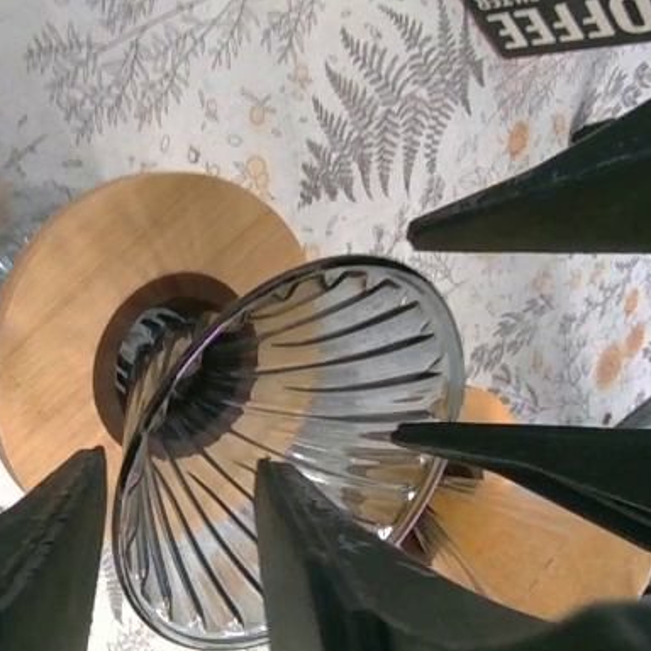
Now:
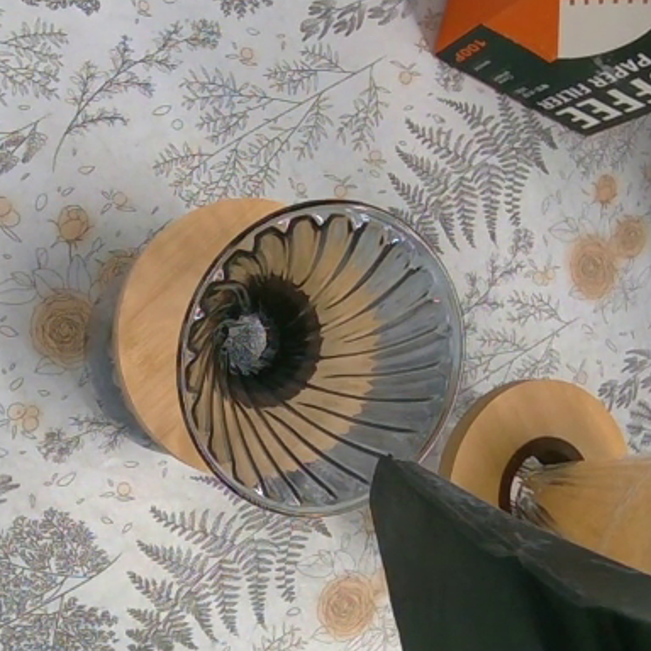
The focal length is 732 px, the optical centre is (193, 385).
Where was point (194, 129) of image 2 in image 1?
[83, 6]
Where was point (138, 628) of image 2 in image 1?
out of view
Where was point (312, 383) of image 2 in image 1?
[244, 428]
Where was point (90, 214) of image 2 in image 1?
out of view
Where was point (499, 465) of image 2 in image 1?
hidden
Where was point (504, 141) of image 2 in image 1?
[436, 70]
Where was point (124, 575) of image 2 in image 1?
out of view
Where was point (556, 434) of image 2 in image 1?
hidden
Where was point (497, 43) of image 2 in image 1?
out of view
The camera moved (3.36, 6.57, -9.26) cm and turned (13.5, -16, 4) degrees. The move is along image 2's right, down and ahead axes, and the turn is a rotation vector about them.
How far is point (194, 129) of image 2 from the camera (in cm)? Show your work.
In image 1: (83, 6)
Lens distortion: small
Without the rotation = (83, 6) rotated by (-13.5, 16, -4) degrees = (272, 207)
Disparity in x = 272 - 194 = 78 px
Pixels from centre = 272 - 193 = 79 px
Depth = (focal length * move right - pixels from centre * move ahead) / disparity = (732 * 3.36 - 79 * (-9.26)) / 78 = (2459.52 - (-731.54)) / 78 = 3191.06 / 78 = 40.9 cm
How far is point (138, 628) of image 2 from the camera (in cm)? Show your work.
In image 1: out of view, so can't triangulate
Depth ~ 40.6 cm
